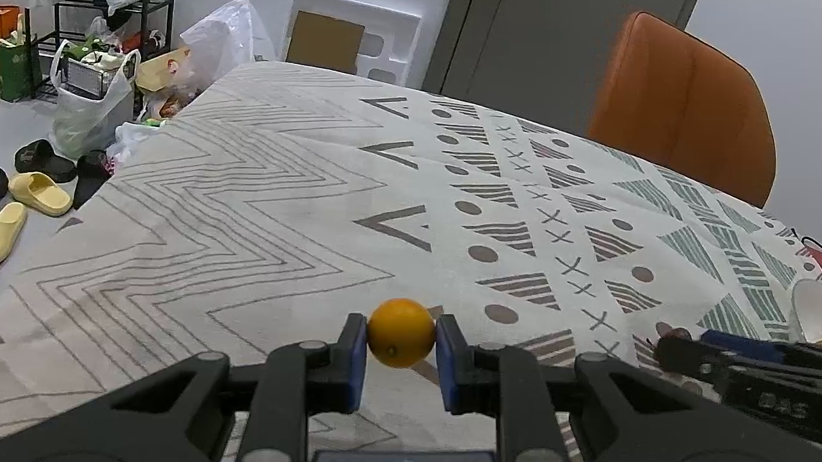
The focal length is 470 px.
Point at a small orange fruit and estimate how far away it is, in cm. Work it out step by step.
Pixel: (400, 329)
Opposite edges: (401, 298), (401, 367)
Apparent span = 367 - 298 = 69 px
Real span ≈ 2.2 cm
Depth = focal length × real span / apparent span = 470 × 2.2 / 69 = 15.0 cm
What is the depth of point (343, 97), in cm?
39.4
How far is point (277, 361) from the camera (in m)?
0.093
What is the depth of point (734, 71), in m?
0.705
